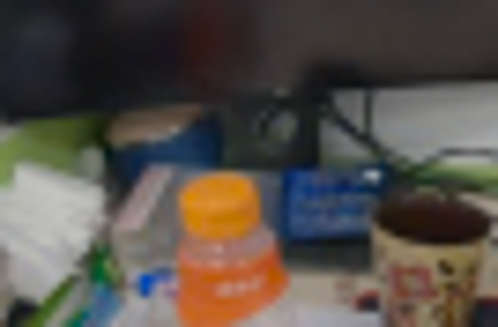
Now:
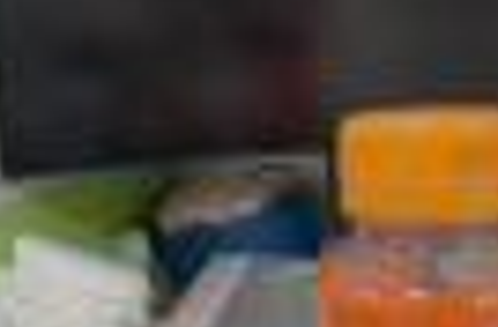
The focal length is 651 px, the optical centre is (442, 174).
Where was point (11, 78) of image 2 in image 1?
[9, 64]
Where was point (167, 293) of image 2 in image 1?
[116, 193]
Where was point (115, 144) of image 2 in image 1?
[81, 100]
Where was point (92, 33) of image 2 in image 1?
[64, 27]
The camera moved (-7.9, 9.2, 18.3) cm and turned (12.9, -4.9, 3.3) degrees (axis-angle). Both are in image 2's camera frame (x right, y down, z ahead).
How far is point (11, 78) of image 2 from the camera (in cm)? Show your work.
In image 1: (9, 64)
Lens distortion: too large to triangulate
Estimated depth ≈ 34.1 cm
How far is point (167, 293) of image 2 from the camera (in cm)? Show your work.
In image 1: (116, 193)
Lens distortion: too large to triangulate
Estimated depth ≈ 49.5 cm
